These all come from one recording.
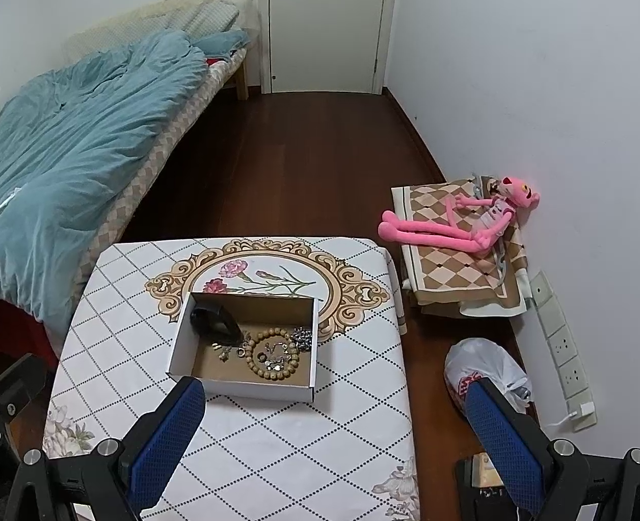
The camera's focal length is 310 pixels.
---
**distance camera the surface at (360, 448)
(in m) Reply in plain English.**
It's roughly 0.338 metres from the lens.

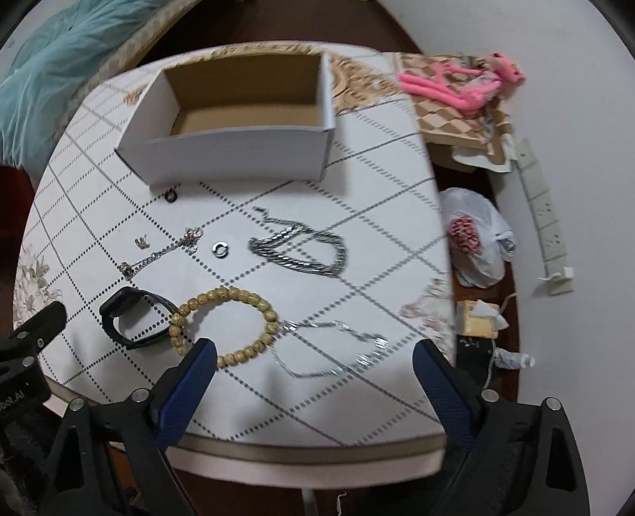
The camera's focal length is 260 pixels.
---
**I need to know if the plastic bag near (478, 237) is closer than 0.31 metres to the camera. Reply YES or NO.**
NO

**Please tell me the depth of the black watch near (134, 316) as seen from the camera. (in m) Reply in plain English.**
It's 0.182 metres away.

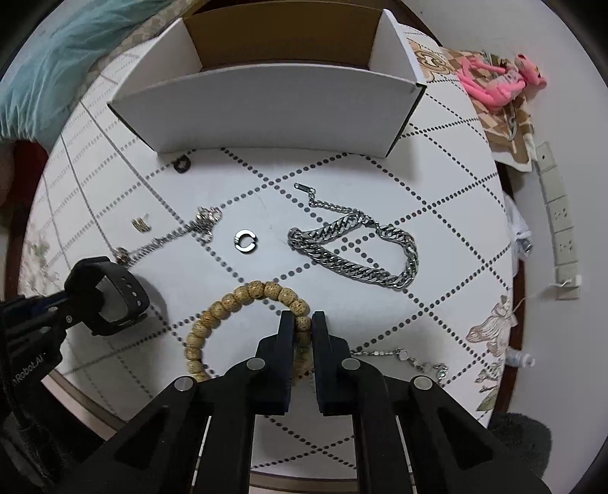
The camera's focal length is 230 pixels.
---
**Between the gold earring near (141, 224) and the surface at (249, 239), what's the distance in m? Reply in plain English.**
It's about 0.087 metres.

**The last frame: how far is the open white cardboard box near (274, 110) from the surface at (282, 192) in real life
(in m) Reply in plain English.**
Roughly 0.052 metres in a straight line.

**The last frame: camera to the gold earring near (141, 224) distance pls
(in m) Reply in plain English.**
The depth is 0.141 metres.

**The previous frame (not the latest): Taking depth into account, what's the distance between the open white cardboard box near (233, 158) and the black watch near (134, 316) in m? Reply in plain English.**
I'd say 0.164 metres.

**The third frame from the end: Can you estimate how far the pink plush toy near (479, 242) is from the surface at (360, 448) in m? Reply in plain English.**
Somewhere around 0.609 metres.

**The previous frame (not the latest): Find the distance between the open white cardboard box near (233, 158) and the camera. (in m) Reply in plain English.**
Estimated at 0.195 metres.

